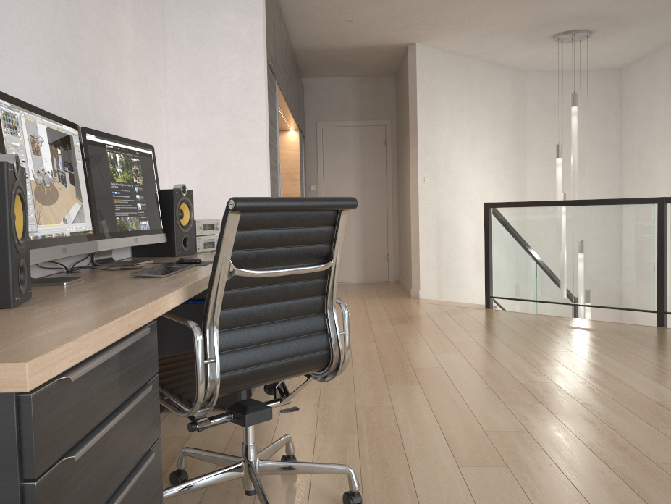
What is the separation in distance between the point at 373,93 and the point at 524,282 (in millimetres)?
3641

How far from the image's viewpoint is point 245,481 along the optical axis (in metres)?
2.03

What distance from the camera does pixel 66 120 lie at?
7.10ft

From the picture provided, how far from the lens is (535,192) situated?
8.41 metres

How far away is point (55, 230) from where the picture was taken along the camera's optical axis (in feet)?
6.33

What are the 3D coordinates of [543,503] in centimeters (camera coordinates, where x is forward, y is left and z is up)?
(207, -67, -81)

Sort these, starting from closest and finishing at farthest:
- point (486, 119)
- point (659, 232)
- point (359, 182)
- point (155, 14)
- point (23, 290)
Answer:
point (23, 290) < point (155, 14) < point (659, 232) < point (486, 119) < point (359, 182)

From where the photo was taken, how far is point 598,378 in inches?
140

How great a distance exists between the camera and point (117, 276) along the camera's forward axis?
2.16 meters

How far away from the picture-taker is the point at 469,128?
747cm

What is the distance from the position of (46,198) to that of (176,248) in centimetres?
120

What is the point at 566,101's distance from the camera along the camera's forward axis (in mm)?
8337

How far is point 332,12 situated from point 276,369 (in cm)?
446

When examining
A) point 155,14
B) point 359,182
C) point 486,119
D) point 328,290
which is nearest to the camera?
point 328,290

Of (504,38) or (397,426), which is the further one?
(504,38)

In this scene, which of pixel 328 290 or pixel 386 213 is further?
pixel 386 213

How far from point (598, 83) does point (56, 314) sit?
8365mm

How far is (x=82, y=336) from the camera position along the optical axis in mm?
1080

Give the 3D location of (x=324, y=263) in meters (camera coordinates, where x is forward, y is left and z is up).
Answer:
(2.00, 0.03, -0.03)

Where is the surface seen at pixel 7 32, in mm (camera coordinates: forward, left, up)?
(2000, 1033, 692)

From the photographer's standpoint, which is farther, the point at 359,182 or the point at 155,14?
the point at 359,182

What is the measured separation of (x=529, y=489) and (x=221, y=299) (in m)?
1.25

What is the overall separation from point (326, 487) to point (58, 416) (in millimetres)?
1416
